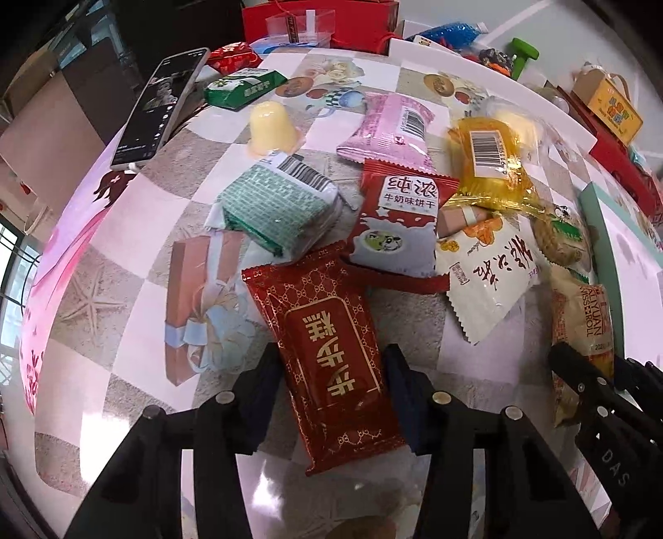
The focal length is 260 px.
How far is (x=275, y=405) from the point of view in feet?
0.38

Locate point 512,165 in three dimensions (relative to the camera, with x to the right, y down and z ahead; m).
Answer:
(0.118, -0.077, 0.120)

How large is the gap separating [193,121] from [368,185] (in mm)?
181

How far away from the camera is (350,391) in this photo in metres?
0.11

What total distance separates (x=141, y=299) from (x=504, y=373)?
23.0 centimetres

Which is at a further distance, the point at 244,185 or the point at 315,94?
the point at 315,94

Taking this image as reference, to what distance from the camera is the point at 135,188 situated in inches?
5.36

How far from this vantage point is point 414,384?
3.42 inches

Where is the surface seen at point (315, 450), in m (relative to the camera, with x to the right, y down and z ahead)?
(-0.007, 0.076, 0.100)

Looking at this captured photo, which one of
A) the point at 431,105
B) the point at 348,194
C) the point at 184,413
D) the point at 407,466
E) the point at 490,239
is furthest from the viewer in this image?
the point at 431,105

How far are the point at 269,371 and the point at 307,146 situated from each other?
0.534 feet

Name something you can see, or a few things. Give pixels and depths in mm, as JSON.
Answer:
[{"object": "checkered table", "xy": [124, 232], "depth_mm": 131}]

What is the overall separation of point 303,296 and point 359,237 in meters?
0.04

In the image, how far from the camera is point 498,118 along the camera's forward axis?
16.3 centimetres

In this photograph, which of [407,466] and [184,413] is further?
[407,466]

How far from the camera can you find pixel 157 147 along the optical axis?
170 millimetres

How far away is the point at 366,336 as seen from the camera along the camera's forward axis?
11.7 cm

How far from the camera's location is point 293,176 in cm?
13.2
